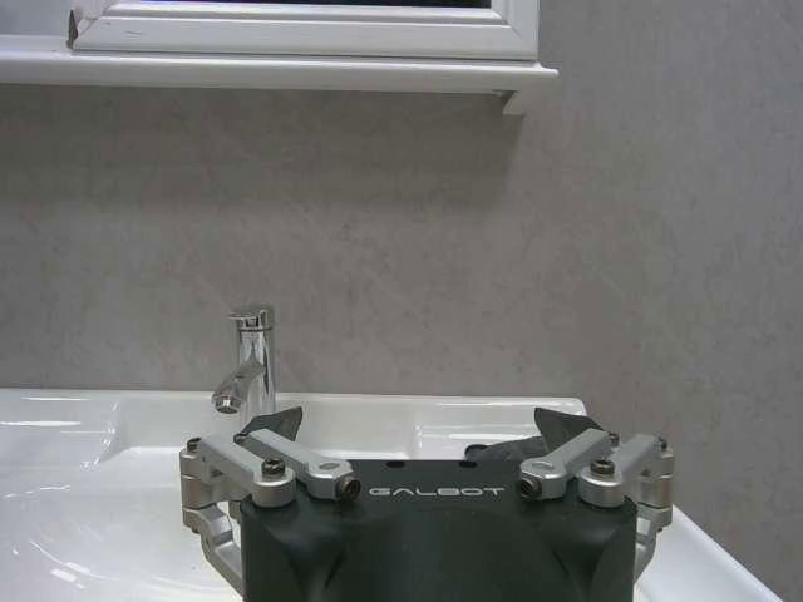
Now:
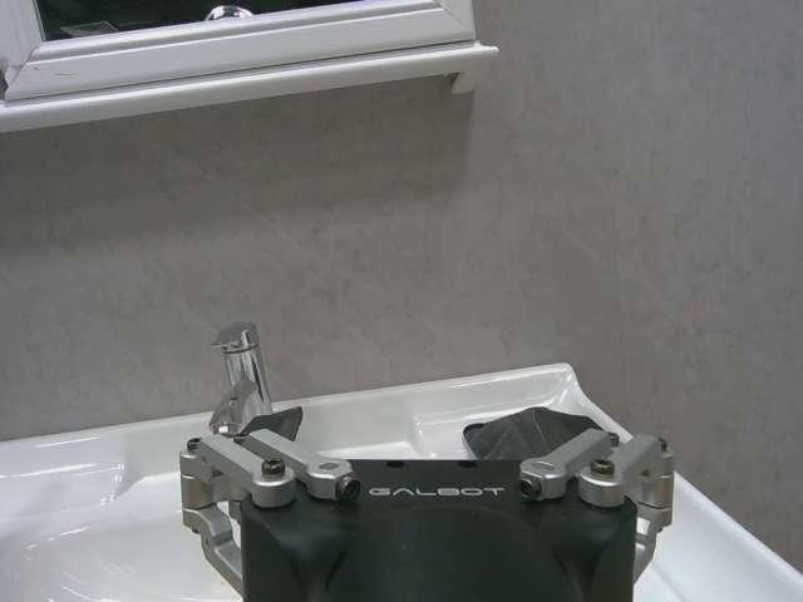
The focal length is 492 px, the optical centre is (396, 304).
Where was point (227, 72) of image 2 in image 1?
[291, 54]
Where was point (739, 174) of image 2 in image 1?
[776, 236]
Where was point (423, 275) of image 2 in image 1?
[447, 287]
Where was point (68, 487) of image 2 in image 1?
[54, 444]
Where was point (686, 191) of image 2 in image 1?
[721, 244]
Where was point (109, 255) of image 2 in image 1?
[140, 218]
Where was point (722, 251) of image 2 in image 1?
[749, 310]
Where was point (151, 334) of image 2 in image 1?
[166, 303]
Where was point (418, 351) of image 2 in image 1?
[430, 363]
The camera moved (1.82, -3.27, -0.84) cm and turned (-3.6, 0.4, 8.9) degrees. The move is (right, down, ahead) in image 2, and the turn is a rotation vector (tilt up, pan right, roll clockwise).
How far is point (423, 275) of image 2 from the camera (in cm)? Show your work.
Same point in image 1: (447, 287)
Lens distortion: small
Without the rotation = (447, 287) rotated by (3.6, -0.4, -8.9) degrees = (438, 249)
Shift in y = 249 - 275 = -26 px
Pixels from centre = 249 - 304 = -55 px
Depth = (focal length * move down - pixels from centre * move ahead) / shift = (492 * (-3.27) - (-55) * (-0.84)) / (-26) = (-1608.84 - 46.2) / (-26) = -1655.04 / (-26) = 63.7 cm
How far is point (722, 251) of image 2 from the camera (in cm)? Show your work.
Same point in image 1: (749, 310)
Lens distortion: small
Without the rotation = (749, 310) rotated by (3.6, -0.4, -8.9) degrees = (740, 225)
Shift in y = 225 - 251 = -26 px
Pixels from centre = 225 - 304 = -79 px
Depth = (focal length * move down - pixels from centre * move ahead) / shift = (492 * (-3.27) - (-79) * (-0.84)) / (-26) = (-1608.84 - 66.36) / (-26) = -1675.2 / (-26) = 64.4 cm
